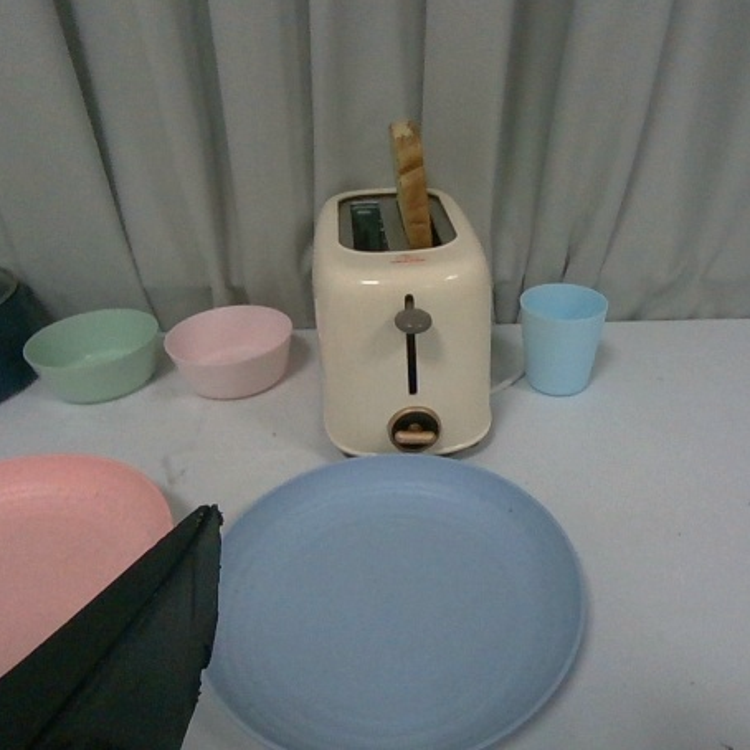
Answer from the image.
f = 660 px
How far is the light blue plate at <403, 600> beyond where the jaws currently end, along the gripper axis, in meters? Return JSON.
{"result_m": 0.203}
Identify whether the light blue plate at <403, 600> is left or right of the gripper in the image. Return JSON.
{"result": "left"}
